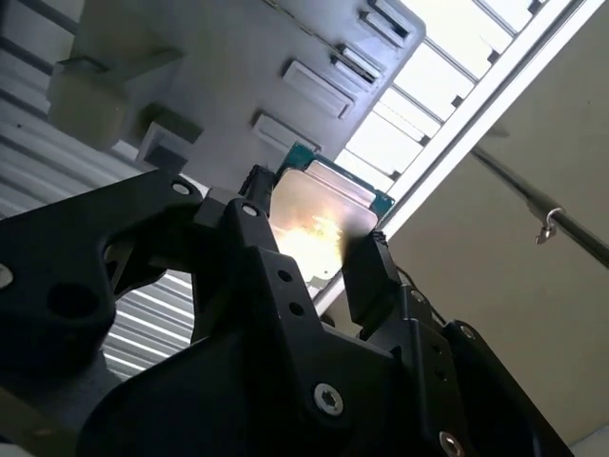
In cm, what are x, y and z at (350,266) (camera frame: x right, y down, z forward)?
(1.8, 1.5, 14.6)

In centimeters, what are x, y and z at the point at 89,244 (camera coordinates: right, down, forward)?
(-4.1, 0.3, 7.2)

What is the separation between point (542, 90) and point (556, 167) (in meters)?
0.273

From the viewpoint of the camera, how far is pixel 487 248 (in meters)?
1.397

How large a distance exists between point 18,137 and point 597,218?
64.94 inches

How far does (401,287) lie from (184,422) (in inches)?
3.14

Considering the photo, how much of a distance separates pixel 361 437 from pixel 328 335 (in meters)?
0.019

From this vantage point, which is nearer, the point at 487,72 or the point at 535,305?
the point at 487,72

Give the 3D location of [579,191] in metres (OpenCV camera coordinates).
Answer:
(0.950, -0.124, 1.280)

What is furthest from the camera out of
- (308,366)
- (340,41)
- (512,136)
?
(512,136)

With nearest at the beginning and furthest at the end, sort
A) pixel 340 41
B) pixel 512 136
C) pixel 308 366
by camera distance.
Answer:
pixel 308 366 < pixel 340 41 < pixel 512 136

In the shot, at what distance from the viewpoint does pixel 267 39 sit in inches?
10.98

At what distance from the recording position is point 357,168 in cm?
34.1

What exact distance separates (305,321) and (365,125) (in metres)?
0.271

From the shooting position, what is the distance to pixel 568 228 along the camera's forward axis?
0.435 metres

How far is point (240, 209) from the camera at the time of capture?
0.104 m

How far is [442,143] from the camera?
330 mm

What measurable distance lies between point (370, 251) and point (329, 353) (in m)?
0.072

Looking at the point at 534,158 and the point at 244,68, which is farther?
the point at 534,158

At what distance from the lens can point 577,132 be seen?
1.170 meters

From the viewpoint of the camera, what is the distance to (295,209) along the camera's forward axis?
136mm

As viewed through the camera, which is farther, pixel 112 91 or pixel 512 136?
pixel 512 136

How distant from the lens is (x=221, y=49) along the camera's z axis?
0.281m
